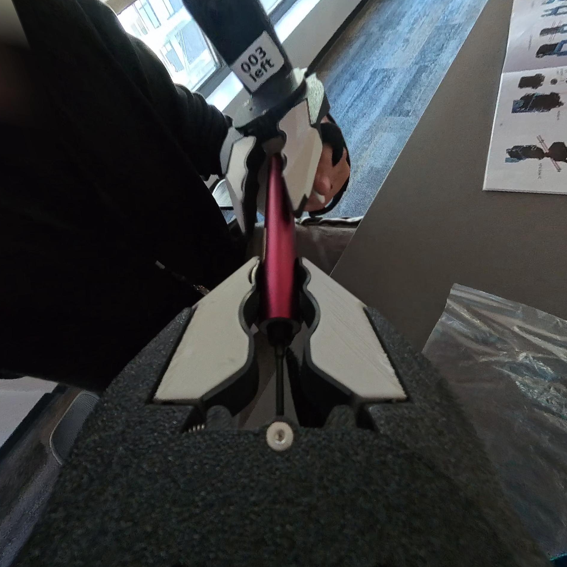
Please report the distance between the lens and pixel x=466, y=91.
A) 4.2 inches B) 13.4 inches C) 7.5 inches
Answer: B
Of pixel x=361, y=189 and pixel x=508, y=239, which has the smaller depth?
A) pixel x=361, y=189 B) pixel x=508, y=239
Answer: B
Looking at this photo, what's the depth of pixel x=251, y=477?
A) 1.2 inches B) 1.8 inches
Answer: B
Please compare pixel x=444, y=90 and pixel x=238, y=25 and say which is nearer to the camera.
A) pixel x=444, y=90 B) pixel x=238, y=25
Answer: B
What's the distance from my viewpoint to pixel x=377, y=183?
A) 21.7 inches B) 76.1 inches C) 33.0 inches D) 50.1 inches
Answer: D
